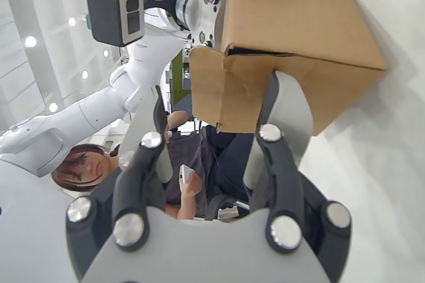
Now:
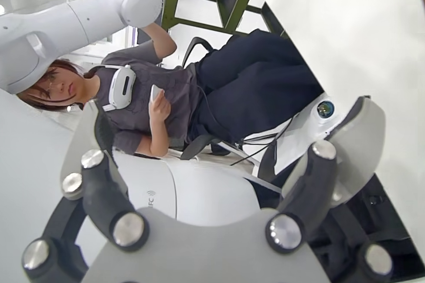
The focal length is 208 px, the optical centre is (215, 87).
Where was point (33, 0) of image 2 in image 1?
[81, 93]
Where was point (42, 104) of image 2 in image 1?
[75, 186]
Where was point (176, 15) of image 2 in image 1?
[183, 87]
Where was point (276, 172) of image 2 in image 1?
hidden
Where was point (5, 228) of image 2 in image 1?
[16, 275]
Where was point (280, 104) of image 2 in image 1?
hidden
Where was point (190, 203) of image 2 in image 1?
hidden
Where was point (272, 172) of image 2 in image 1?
hidden
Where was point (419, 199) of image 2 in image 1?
hidden
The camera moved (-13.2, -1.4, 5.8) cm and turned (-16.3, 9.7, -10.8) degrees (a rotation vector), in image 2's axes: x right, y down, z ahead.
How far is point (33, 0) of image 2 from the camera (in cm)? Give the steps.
Match in image 1: (81, 93)
Lens distortion: too large to triangulate
Estimated depth ≈ 465.5 cm
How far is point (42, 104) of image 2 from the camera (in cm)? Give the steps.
Match in image 1: (75, 186)
Lens distortion: too large to triangulate
Estimated depth ≈ 70.9 cm
